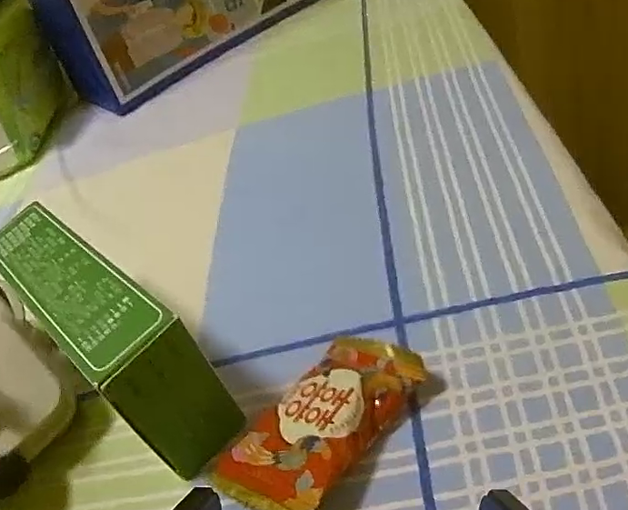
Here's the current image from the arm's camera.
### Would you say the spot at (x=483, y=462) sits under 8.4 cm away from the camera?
no

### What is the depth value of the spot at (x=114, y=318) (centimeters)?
around 19.6 cm

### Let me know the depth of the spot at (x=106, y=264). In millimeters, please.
around 218 mm

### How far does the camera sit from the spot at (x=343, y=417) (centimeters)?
around 19.6 cm

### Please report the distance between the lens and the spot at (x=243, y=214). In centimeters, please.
around 31.7 cm

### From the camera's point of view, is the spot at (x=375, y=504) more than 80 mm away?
yes

